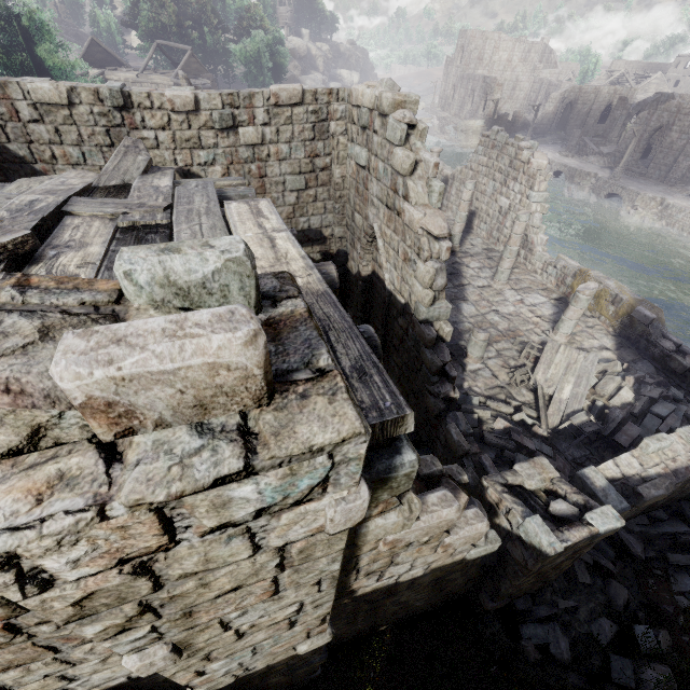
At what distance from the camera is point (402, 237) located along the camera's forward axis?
7.76m

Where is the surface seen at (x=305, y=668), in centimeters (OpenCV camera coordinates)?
(-50, 411, 438)

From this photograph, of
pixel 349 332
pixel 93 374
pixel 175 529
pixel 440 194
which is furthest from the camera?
pixel 440 194

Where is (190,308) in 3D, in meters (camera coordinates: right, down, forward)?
(-0.71, -0.16, 1.58)

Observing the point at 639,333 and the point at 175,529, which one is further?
the point at 639,333

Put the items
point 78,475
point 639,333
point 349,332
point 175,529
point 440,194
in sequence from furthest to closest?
point 639,333, point 440,194, point 349,332, point 175,529, point 78,475

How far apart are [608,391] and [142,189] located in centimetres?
1268

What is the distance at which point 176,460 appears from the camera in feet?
3.78

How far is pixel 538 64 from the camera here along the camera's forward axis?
217 ft

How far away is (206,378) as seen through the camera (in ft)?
3.76

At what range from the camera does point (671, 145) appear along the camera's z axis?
34500mm

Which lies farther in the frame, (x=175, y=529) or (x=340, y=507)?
(x=340, y=507)

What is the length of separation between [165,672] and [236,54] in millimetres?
69235

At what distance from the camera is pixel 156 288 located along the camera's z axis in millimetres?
1475

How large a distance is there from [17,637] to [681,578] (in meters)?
11.2

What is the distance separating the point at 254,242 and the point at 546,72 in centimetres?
9029

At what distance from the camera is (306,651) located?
11.4 ft

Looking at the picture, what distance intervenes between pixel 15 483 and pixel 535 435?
397 inches

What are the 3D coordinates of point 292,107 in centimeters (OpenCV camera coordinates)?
(-137, -621, 902)

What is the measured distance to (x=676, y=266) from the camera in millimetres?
25312

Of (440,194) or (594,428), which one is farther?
(594,428)

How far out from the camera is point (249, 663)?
312 cm

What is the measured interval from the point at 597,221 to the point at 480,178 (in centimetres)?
2075
